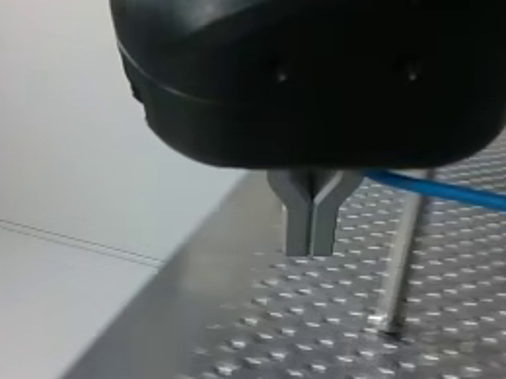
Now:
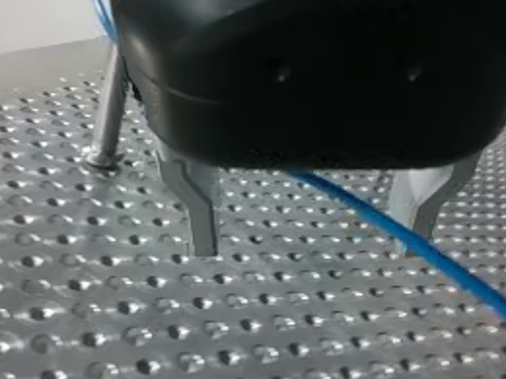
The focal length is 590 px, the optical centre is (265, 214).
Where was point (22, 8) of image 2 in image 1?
[78, 92]
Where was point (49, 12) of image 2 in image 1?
[105, 91]
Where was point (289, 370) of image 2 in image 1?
out of view
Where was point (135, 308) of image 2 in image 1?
out of view
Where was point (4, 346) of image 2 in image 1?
out of view
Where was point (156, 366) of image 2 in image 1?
out of view
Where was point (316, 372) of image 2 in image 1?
out of view
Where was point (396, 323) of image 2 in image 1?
out of view
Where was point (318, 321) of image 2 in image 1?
out of view
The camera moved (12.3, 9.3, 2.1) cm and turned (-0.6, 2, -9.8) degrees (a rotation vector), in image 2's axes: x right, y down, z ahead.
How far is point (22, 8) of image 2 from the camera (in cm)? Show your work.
In image 1: (78, 92)
Lens distortion: small
Without the rotation = (78, 92) rotated by (0.6, -2, 9.8) degrees = (79, 52)
Disparity in x = 79 - 22 = 57 px
Pixels from centre = 79 - 265 = -186 px
Depth = (focal length * move right - pixels from centre * move ahead) / disparity = (590 * 12.3 - (-186) * 2.1) / 57 = (7257 - (-390.6)) / 57 = 7647.6 / 57 = 134.2 cm
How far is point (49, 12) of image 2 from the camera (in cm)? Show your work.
In image 1: (105, 91)
Lens distortion: small
Without the rotation = (105, 91) rotated by (0.6, -2, 9.8) degrees = (107, 56)
Disparity in x = 107 - 49 = 58 px
Pixels from centre = 107 - 265 = -158 px
Depth = (focal length * move right - pixels from centre * move ahead) / disparity = (590 * 12.3 - (-158) * 2.1) / 58 = (7257 - (-331.8)) / 58 = 7588.8 / 58 = 130.8 cm
